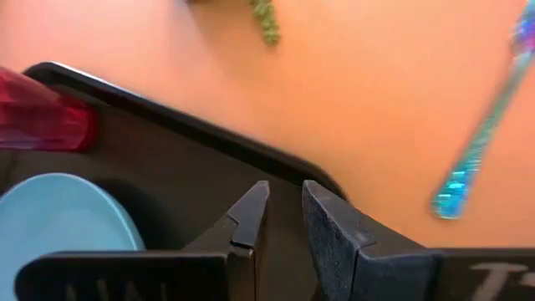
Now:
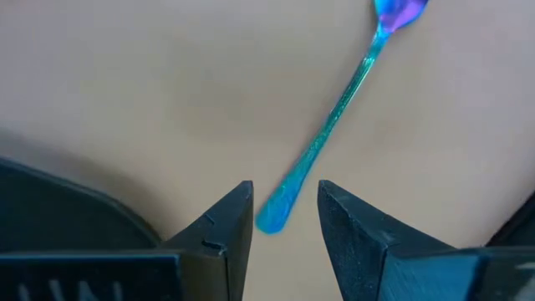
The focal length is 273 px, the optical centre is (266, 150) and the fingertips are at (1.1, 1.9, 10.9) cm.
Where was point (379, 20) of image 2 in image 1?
[516, 48]
